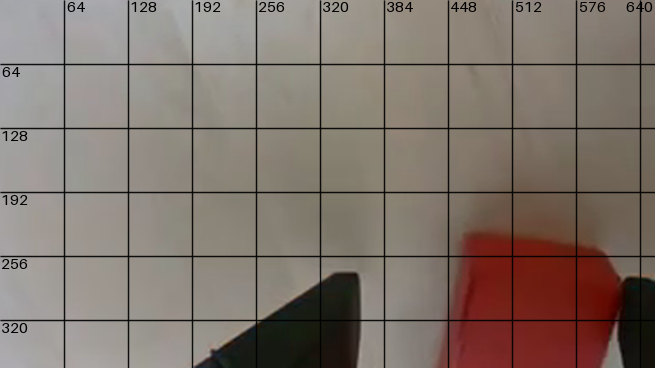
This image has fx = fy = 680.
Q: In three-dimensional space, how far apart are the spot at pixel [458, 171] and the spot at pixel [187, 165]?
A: 5cm
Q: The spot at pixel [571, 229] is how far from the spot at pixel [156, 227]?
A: 8cm
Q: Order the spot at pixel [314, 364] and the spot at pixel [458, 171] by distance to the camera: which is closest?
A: The spot at pixel [314, 364]
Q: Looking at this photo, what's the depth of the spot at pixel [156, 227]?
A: 13cm
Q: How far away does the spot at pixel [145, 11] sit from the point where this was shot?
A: 12cm
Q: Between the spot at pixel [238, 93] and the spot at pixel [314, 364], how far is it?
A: 6cm
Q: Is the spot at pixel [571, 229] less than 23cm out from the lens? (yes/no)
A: Yes
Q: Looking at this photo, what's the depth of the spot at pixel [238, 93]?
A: 12cm
